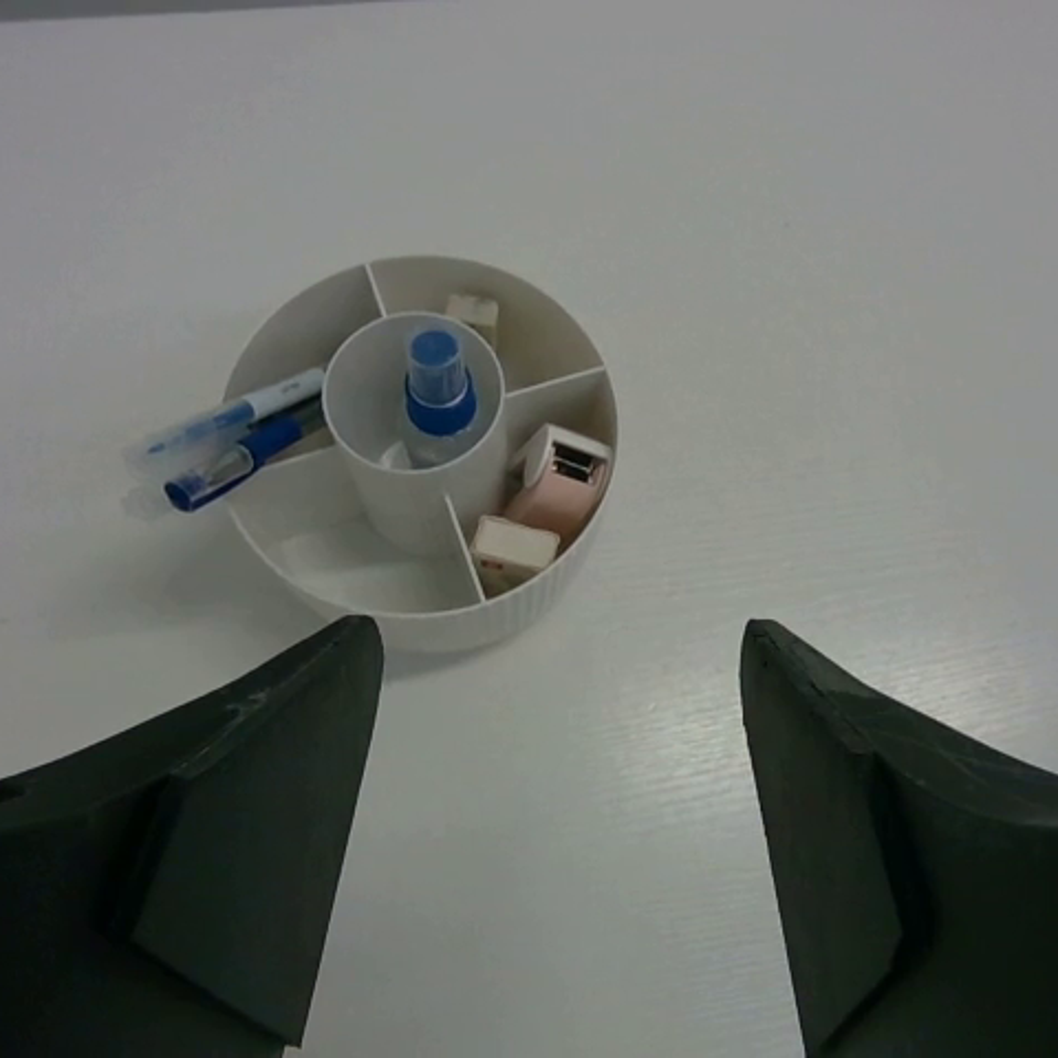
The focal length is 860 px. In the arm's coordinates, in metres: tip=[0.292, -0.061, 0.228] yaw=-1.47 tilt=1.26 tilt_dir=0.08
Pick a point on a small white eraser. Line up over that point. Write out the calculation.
Small white eraser: at (512, 552)
Going straight down, the gripper lands at: (535, 778)
Error right in the image ≈ -0.012 m
Error up in the image ≈ 0.072 m
Image right, in the arm's axes = (cos(yaw), sin(yaw)) = (cos(-1.47), sin(-1.47)) = (0.101, -0.995)
Image up, in the arm's axes = (-sin(yaw), cos(yaw)) = (0.995, 0.101)
Move = error right × image right + error up × image up = -0.012 × (0.101, -0.995) + 0.072 × (0.995, 0.101) = (0.070, 0.019) m
Goal = tip + move = (0.292, -0.061) + (0.070, 0.019) = (0.362, -0.042) m
Length of the move = √(0.070² + 0.019²) = 0.073 m
Already lined up (within 0.02 m)? 0.073 ≥ 0.02, so no
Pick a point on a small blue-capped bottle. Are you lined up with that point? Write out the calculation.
Small blue-capped bottle: at (444, 424)
Going straight down, the gripper lands at: (535, 778)
Error right in the image ≈ -0.035 m
Error up in the image ≈ 0.100 m
Image right, in the arm's axes = (cos(yaw), sin(yaw)) = (cos(-1.47), sin(-1.47)) = (0.101, -0.995)
Image up, in the arm's axes = (-sin(yaw), cos(yaw)) = (0.995, 0.101)
Move = error right × image right + error up × image up = -0.035 × (0.101, -0.995) + 0.100 × (0.995, 0.101) = (0.096, 0.045) m
Goal = tip + move = (0.292, -0.061) + (0.096, 0.045) = (0.388, -0.016) m
Length of the move = √(0.096² + 0.045²) = 0.106 m
Lined up (within 0.02 m)? 0.106 ≥ 0.02, so no
